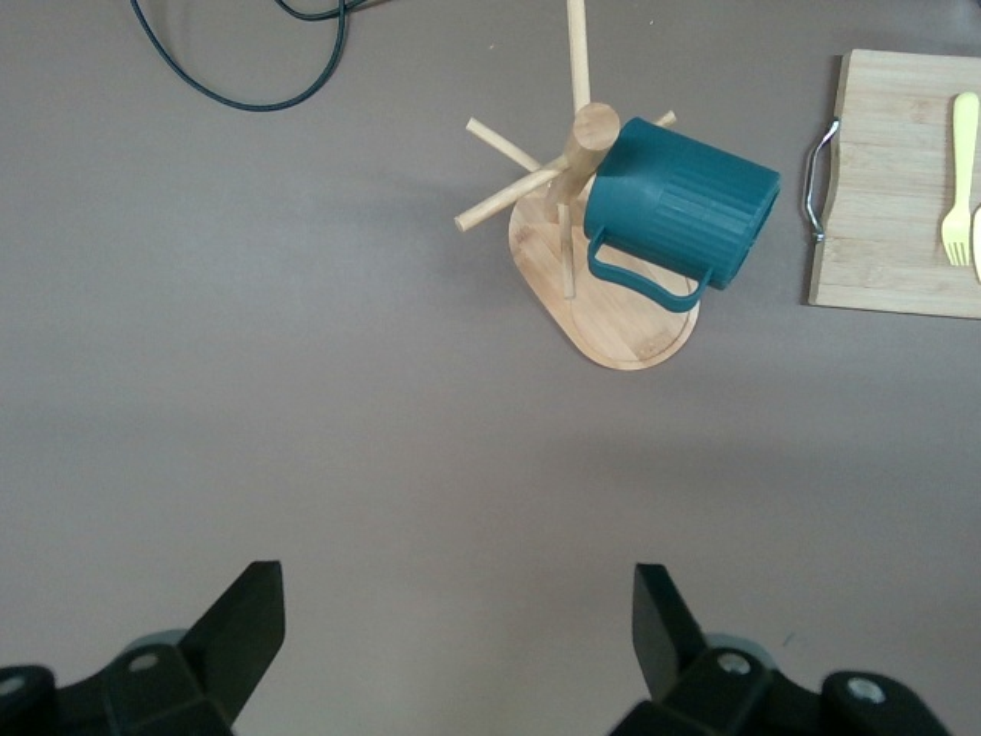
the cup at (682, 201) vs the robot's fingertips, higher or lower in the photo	higher
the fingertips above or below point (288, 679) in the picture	above
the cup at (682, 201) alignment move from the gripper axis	11.6 cm right / 14.4 cm up
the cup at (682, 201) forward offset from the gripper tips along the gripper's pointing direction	18.4 cm
